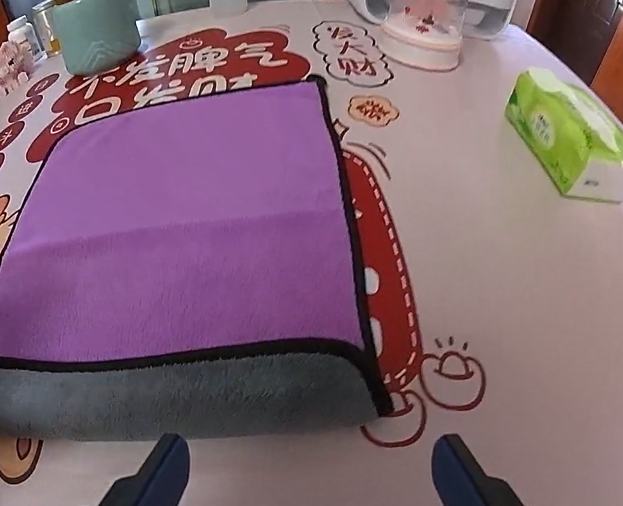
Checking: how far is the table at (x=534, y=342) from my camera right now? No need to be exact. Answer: Approximately 9 inches
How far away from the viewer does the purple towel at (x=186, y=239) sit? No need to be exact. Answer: Approximately 10 inches
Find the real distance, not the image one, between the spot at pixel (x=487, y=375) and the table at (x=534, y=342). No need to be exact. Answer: Approximately 2 inches
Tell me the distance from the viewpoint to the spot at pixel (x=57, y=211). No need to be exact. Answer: Approximately 11 inches
